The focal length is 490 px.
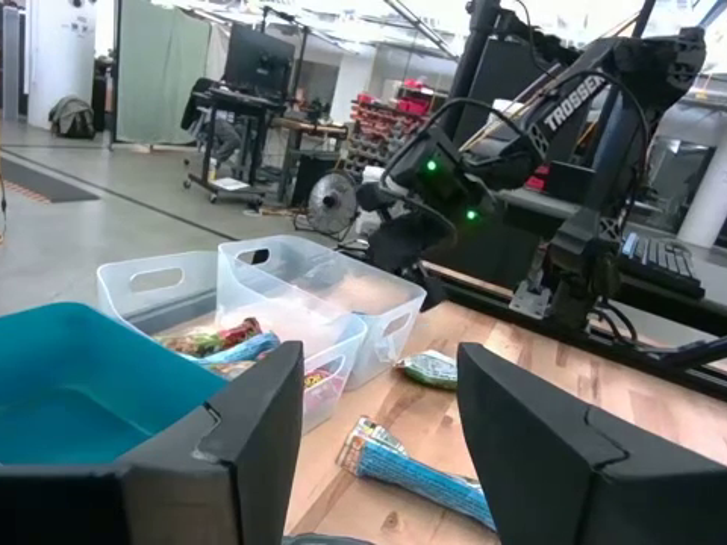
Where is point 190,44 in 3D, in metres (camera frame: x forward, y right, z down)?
(4.844, -1.751, -2.296)

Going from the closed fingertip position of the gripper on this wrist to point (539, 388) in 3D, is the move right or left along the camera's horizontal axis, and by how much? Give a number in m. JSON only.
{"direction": "right", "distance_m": 0.025}

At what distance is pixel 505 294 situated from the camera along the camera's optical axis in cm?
90.7

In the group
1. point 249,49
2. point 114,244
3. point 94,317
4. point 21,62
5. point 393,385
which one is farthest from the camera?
point 21,62

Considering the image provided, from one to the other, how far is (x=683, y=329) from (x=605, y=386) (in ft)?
1.24

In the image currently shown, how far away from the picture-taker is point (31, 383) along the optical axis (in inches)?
14.36

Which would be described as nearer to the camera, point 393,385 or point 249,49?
point 393,385

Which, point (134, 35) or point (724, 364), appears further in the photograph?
point (134, 35)

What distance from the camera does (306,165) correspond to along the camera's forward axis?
4683 millimetres

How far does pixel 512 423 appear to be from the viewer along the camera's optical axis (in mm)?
79

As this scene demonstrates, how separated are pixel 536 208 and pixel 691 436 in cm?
63.7

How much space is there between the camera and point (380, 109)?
166.89 inches

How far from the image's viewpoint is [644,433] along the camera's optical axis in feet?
0.22

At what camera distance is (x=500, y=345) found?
71.7 centimetres

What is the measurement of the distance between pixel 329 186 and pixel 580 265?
145.65 inches

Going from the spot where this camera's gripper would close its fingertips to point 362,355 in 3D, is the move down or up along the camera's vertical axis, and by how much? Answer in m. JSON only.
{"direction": "down", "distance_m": 0.061}

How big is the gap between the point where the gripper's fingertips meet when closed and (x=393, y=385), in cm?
42.2

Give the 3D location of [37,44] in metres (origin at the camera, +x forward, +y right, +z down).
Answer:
(5.052, -3.510, -2.452)

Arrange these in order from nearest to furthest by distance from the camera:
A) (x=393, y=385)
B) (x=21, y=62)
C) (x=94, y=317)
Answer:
(x=94, y=317) < (x=393, y=385) < (x=21, y=62)

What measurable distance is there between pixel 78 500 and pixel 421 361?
536 millimetres

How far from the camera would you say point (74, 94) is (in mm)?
5351

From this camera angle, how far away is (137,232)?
3.42 m

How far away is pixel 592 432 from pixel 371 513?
0.32 m

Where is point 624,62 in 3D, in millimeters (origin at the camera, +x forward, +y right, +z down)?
(624, 323, -260)

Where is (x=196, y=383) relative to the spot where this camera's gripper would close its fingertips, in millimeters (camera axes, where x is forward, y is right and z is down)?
(212, -116, 54)

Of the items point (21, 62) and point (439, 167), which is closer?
point (439, 167)

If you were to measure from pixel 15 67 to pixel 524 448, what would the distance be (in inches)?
268.14
